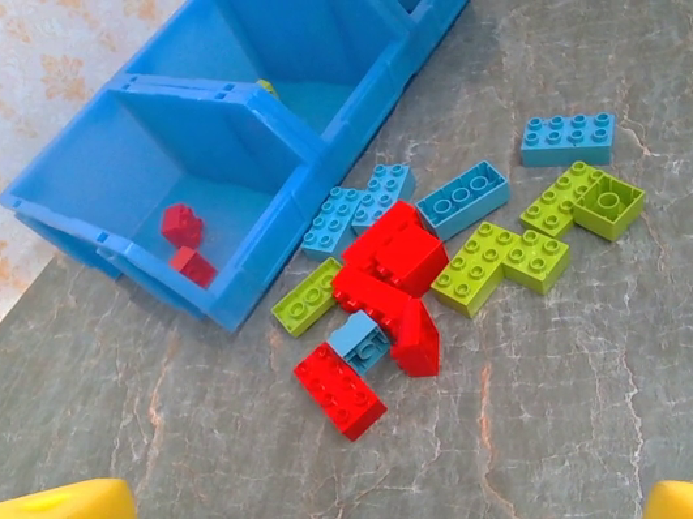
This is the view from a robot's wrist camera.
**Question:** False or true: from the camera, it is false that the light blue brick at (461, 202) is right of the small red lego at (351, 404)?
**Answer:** False.

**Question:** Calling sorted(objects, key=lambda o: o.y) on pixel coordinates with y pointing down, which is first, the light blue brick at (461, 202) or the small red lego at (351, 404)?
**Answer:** The light blue brick.

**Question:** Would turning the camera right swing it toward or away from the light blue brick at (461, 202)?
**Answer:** Toward.

